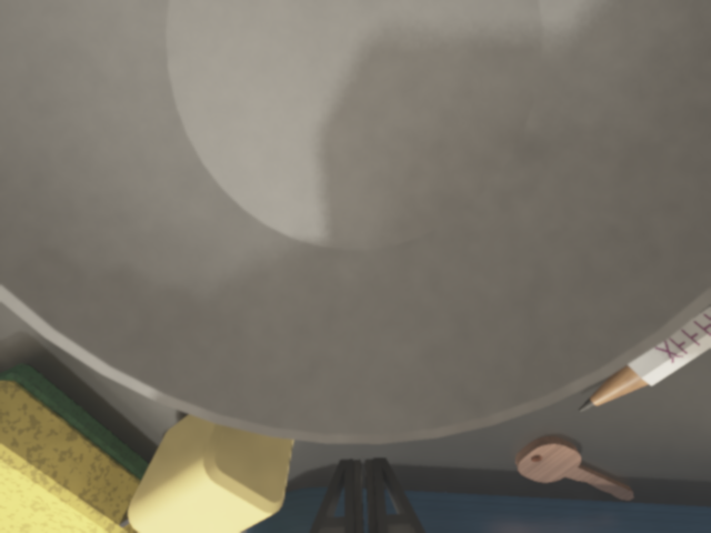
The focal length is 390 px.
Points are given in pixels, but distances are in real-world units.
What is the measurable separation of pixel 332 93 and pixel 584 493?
16.9 centimetres

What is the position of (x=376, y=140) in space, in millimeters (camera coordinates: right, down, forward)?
(4, -27, 84)

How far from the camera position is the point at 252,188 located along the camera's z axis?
3.51 inches

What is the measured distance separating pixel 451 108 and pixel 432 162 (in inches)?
0.45

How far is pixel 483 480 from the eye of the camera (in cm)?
14.7

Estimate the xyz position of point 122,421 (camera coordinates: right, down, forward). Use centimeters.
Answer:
(-8.0, 5.3, 13.4)

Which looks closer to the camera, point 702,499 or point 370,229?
point 370,229

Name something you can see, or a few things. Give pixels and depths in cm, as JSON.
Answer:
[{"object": "key", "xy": [562, 463], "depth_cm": 13.7}, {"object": "bowl", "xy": [356, 201], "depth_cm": 9.0}, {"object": "sponge", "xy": [59, 462], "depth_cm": 11.7}, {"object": "charger", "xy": [210, 480], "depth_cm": 9.5}]

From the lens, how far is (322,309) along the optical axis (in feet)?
0.309

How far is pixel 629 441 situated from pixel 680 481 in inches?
1.36

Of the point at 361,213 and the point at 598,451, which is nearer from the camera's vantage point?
the point at 361,213

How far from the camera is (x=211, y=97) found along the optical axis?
0.080 m

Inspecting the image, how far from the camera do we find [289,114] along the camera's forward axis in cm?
8.1

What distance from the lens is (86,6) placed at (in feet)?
0.218

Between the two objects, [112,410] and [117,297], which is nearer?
[117,297]

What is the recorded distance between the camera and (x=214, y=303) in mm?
88

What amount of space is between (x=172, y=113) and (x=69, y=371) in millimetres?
93

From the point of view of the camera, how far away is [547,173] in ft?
0.269
